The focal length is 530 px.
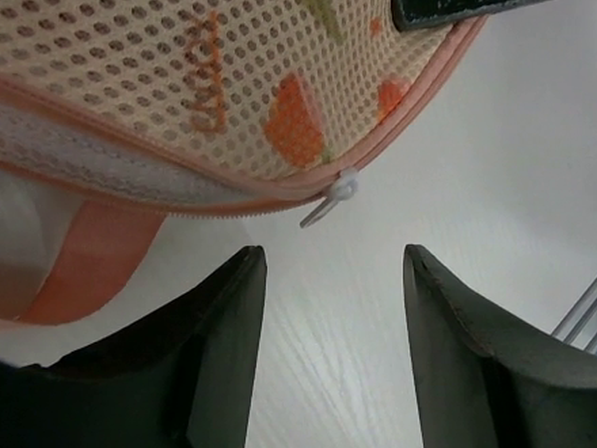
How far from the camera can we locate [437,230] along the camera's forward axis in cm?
24.1

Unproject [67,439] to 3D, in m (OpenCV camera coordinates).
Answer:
(-0.022, 0.020, 0.052)

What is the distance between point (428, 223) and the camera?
237 millimetres

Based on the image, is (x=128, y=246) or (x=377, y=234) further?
(x=377, y=234)

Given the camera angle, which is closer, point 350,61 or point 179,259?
point 350,61

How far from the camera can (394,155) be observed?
21.6 centimetres

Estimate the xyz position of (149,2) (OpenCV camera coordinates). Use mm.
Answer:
(-26, -38, 93)

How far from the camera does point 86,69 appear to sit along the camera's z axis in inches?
3.54

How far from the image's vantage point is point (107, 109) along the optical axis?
0.304 ft

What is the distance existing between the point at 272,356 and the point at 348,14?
0.125 meters

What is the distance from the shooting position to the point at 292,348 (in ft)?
0.676

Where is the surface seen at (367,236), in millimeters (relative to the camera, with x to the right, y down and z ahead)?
(28, 6, 216)

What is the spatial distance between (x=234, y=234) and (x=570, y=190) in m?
0.218

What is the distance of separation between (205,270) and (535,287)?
206 mm

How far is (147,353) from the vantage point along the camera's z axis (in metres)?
0.080

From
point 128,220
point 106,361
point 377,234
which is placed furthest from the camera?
point 377,234

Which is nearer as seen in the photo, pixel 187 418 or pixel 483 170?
pixel 187 418

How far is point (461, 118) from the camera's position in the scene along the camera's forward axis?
9.30 inches

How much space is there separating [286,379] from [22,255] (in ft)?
0.348

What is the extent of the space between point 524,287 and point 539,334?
0.225 m

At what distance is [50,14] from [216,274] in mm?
62

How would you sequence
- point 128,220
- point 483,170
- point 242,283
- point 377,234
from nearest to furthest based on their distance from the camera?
1. point 242,283
2. point 128,220
3. point 377,234
4. point 483,170

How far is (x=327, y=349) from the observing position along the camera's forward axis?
0.710 ft
